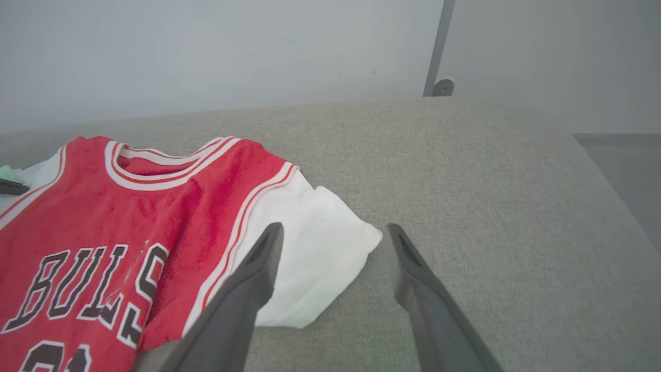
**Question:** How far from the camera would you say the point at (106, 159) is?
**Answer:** 10.4 in

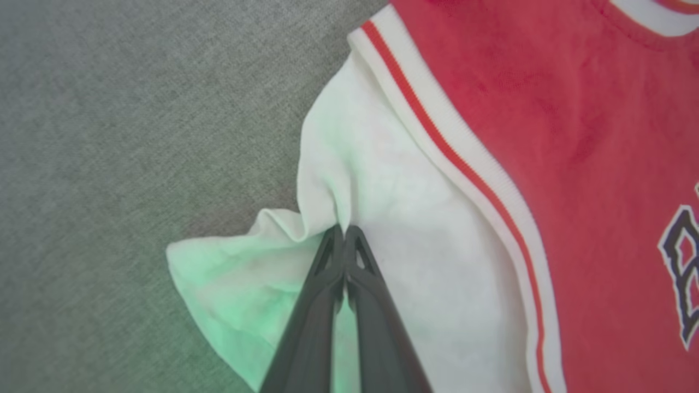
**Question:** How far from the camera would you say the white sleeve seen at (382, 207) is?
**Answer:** 4.3 in

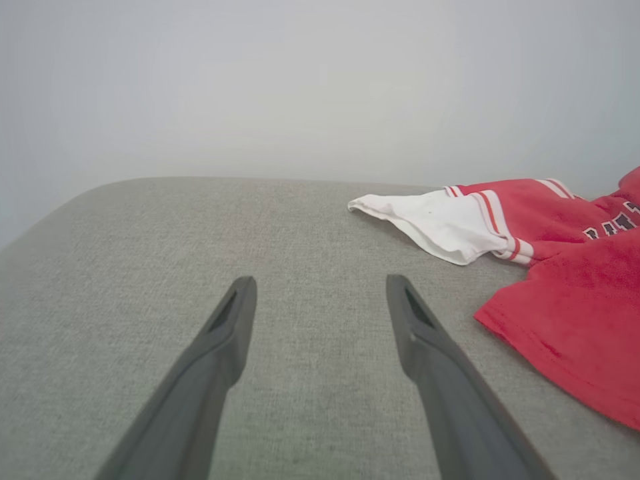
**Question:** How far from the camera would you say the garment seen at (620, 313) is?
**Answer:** 7.5 in

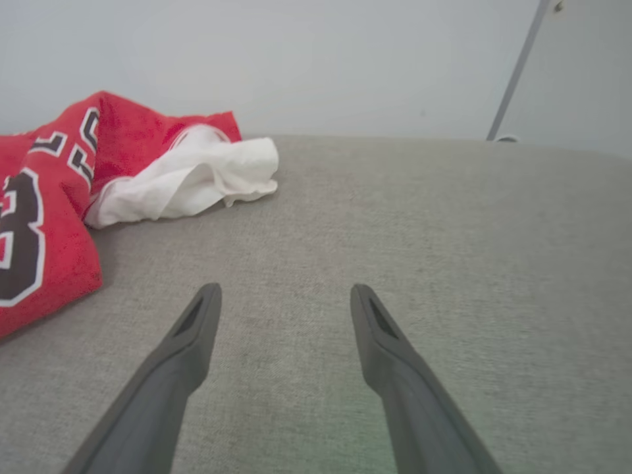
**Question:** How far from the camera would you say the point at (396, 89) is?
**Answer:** 17.8 in

